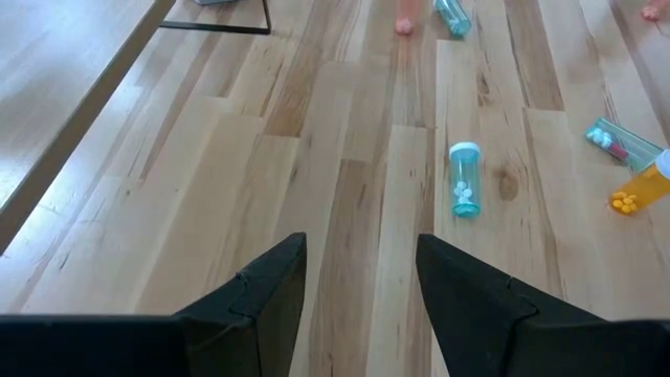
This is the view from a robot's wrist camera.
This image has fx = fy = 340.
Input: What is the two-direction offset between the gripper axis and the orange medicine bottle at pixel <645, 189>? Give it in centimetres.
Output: 23.2 centimetres to the right, 3.3 centimetres down
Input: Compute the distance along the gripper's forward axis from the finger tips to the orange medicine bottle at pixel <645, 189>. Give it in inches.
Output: roughly 6.0 inches
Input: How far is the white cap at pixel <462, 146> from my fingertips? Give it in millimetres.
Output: roughly 221 millimetres
